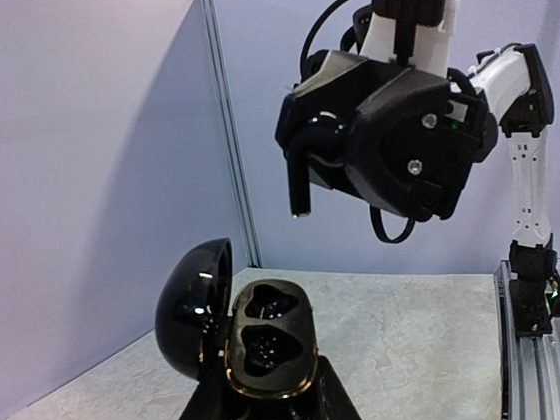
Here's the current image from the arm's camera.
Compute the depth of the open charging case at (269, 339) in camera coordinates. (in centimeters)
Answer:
Its depth is about 8.4 centimeters.
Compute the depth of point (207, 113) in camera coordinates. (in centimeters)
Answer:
Its depth is about 94.1 centimeters.
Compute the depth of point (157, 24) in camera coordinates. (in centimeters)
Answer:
Its depth is about 76.6 centimeters.
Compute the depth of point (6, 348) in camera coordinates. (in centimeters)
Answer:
Its depth is about 44.3 centimeters.
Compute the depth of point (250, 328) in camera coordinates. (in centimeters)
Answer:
Its depth is about 8.4 centimeters.
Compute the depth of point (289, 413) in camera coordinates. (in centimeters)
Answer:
Its depth is about 6.8 centimeters.
